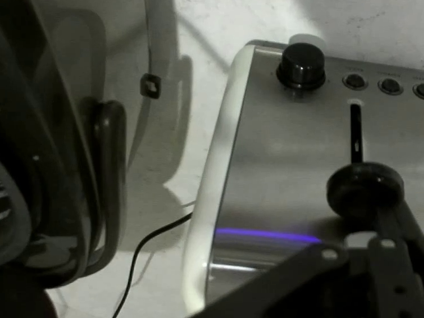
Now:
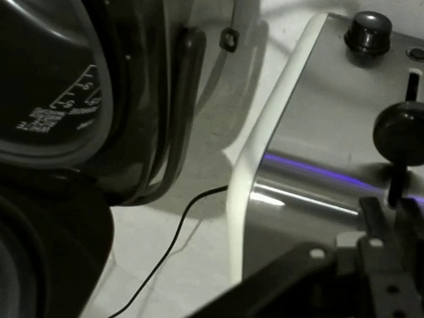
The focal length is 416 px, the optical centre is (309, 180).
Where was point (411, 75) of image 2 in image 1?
[352, 107]
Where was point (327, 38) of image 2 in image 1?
[258, 76]
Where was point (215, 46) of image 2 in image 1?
[136, 95]
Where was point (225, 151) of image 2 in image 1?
[166, 185]
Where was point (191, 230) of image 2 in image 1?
[144, 263]
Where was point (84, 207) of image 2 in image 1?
[19, 299]
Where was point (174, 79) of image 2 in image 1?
[96, 160]
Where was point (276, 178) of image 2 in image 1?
[231, 257]
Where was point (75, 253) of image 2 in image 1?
out of view
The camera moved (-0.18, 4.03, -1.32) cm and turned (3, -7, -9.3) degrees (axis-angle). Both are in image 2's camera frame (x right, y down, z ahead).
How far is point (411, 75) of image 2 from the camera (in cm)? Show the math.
In image 1: (352, 107)
Lens distortion: small
Corrected for the turn = (352, 107) rotated by (-3, 7, 9.3) degrees = (413, 140)
Shift in y = 140 − 75 = 65 px
Pixels from centre = 140 − 180 = -40 px
Depth = (focal length × move down − pixels from centre × move ahead) / shift = (416 × 4.03 − (-40) × (-1.32)) / 65 = (1676.48 − 52.8) / 65 = 1623.68 / 65 = 25.0 cm
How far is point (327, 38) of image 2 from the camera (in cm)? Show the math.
In image 1: (258, 76)
Lens distortion: small
Corrected for the turn = (258, 76) rotated by (-3, 7, 9.3) degrees = (325, 97)
Shift in y = 97 − 38 = 59 px
Pixels from centre = 97 − 180 = -83 px
Depth = (focal length × move down − pixels from centre × move ahead) / shift = (416 × 4.03 − (-83) × (-1.32)) / 59 = (1676.48 − 109.56) / 59 = 1566.92 / 59 = 26.6 cm
